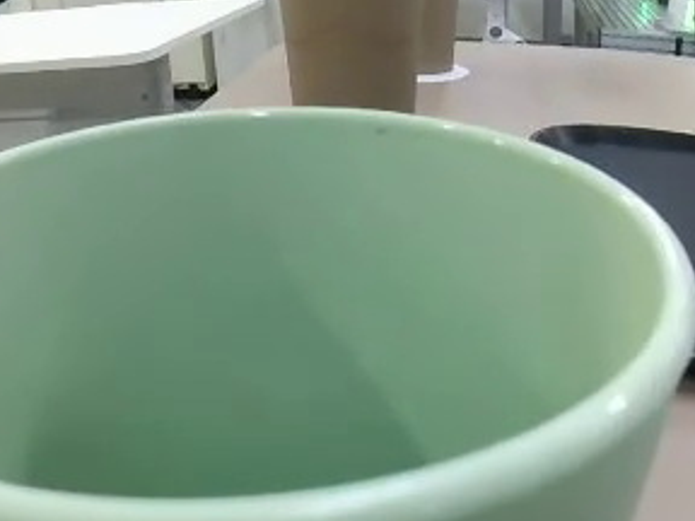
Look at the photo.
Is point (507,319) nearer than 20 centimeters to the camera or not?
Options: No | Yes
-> Yes
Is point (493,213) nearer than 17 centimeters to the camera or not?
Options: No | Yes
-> Yes
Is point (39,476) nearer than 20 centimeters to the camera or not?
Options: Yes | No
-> Yes
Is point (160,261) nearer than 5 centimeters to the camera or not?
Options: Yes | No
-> No
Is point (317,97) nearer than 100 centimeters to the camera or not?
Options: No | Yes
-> Yes
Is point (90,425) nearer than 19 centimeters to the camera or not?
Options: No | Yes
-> Yes
